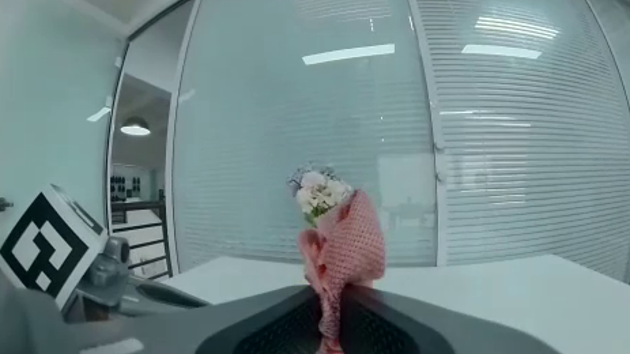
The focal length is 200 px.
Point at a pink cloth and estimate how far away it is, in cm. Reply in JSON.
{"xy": [343, 252], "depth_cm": 10.2}
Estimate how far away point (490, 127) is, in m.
0.545
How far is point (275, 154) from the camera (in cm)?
70.1
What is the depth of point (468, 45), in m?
0.557
